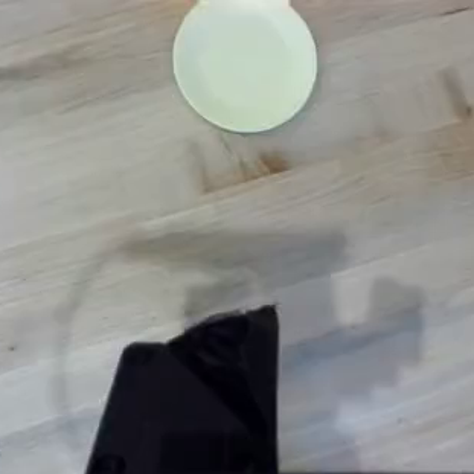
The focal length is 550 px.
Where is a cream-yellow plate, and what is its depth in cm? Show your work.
Pixel: (243, 44)
Edges: (174, 66), (316, 66)
Span in the image = 316 - 174 = 142 px
True span ≈ 11.3 cm
Distance = focal length * true span / span in the image = 550 * 11.3 / 142 = 43.8 cm
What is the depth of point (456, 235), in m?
0.470
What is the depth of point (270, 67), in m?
0.448
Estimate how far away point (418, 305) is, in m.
0.467
